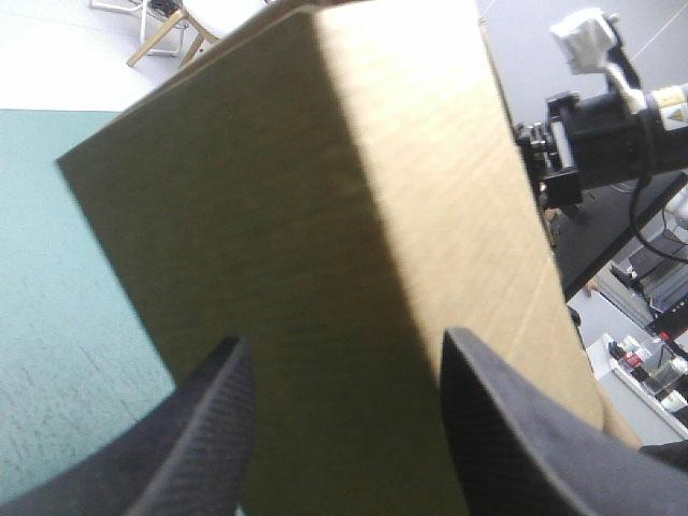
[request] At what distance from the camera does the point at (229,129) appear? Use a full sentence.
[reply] The point at (229,129) lies at roughly 120 millimeters from the camera.
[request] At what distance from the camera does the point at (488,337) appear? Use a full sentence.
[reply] The point at (488,337) lies at roughly 153 millimeters from the camera.
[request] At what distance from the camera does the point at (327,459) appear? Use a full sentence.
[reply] The point at (327,459) lies at roughly 141 millimeters from the camera.
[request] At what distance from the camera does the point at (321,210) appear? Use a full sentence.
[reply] The point at (321,210) lies at roughly 118 millimeters from the camera.
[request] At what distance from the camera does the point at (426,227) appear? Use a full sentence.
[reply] The point at (426,227) lies at roughly 130 millimeters from the camera.
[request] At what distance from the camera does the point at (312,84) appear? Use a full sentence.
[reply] The point at (312,84) lies at roughly 109 millimeters from the camera.
